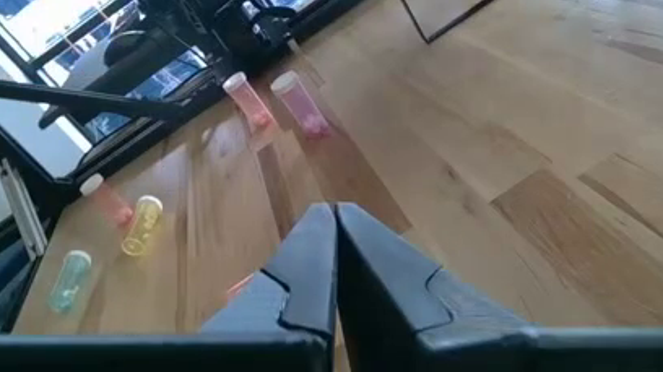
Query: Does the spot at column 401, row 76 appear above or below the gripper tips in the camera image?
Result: Above
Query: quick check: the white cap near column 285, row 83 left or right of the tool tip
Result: Left
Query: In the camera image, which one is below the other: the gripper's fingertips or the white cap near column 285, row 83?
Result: The gripper's fingertips
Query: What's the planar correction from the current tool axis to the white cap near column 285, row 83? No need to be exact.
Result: 2 centimetres left / 9 centimetres down
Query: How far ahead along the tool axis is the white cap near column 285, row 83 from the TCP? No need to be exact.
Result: 43 centimetres
